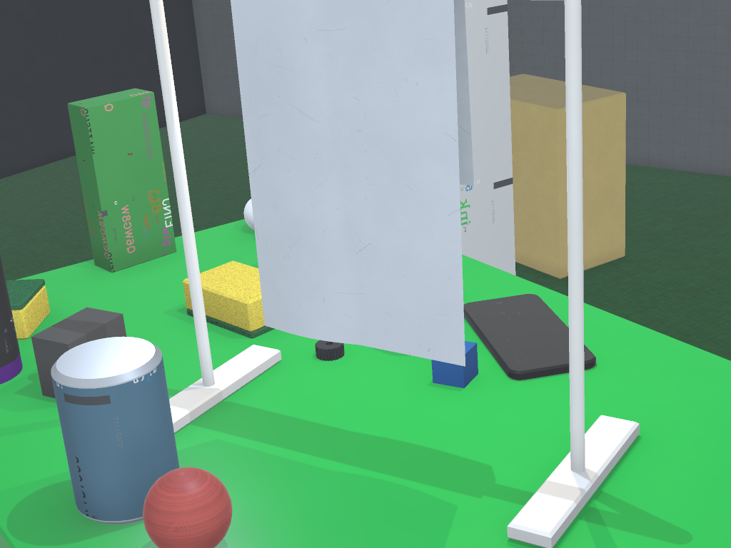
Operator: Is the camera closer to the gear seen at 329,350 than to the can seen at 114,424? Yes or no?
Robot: No.
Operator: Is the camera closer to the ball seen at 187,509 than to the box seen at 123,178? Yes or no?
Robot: Yes.
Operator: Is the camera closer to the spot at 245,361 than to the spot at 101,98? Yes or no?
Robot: Yes.
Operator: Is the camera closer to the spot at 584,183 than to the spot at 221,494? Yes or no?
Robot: No.
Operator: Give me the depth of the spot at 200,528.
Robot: About 72 centimeters.
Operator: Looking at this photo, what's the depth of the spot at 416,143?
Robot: 75 centimeters, roughly.
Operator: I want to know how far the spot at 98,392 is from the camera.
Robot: 75 centimeters, roughly.
